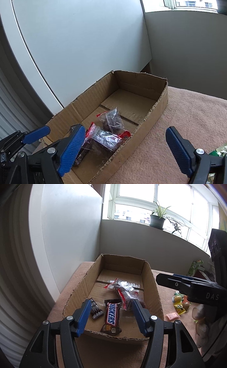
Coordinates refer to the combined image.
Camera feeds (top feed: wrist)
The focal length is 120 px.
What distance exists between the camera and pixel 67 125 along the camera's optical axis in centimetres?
25.8

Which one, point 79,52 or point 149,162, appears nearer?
point 149,162

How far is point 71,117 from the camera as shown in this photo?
0.855 feet

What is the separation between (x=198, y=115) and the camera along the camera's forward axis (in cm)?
19.1

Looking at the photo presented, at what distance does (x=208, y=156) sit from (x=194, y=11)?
2.088 ft

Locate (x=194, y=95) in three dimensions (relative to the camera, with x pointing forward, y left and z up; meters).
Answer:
(0.234, -0.192, -0.006)

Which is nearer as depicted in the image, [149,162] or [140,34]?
[149,162]

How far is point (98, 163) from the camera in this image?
180 mm

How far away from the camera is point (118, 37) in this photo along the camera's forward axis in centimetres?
45.6

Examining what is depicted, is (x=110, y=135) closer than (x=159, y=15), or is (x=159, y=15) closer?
(x=110, y=135)

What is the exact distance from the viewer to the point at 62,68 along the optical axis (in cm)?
31.1

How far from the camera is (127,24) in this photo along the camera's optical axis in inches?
18.75

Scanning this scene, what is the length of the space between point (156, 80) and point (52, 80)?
26.7 cm

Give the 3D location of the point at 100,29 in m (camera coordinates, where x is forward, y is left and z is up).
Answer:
(0.379, 0.052, 0.222)

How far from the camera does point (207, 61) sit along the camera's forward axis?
48.2 centimetres

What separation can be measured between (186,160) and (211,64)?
26.42 inches

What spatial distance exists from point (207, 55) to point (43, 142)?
0.760 m

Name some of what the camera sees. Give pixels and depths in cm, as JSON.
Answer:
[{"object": "shallow cardboard box", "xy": [148, 119], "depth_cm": 17.3}, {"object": "white cabinet", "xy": [78, 38], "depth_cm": 32.6}]
